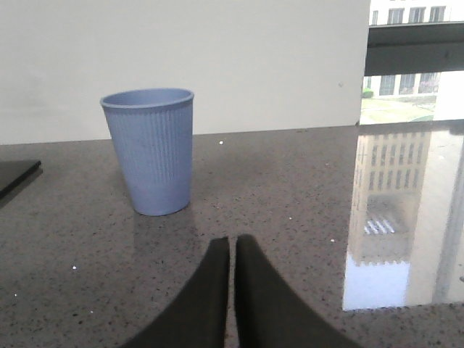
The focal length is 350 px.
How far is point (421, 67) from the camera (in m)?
0.846
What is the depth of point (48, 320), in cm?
22.3
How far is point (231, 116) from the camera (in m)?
0.570
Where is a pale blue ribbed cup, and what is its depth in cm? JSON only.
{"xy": [148, 121], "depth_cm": 29.0}
